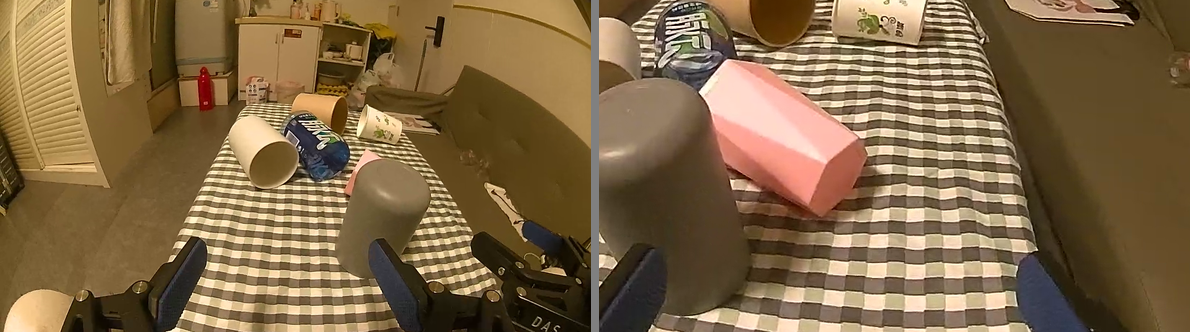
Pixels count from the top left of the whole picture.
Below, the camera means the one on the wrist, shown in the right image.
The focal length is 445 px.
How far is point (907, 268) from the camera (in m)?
0.223
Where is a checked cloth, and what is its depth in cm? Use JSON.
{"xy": [879, 253], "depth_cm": 23.3}
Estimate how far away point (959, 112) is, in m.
0.334
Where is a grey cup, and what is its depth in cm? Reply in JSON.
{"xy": [658, 196], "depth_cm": 16.0}
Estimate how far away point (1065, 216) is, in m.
0.618
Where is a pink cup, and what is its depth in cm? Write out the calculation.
Position in the image: (781, 134)
Endpoints: (748, 178), (807, 98)
Size in the image = sqrt((807 - 748)^2 + (178 - 98)^2) = 99 px
True size: about 5.8 cm
Distance from the camera = focal length * true size / size in the image = 445 * 5.8 / 99 = 26.1 cm
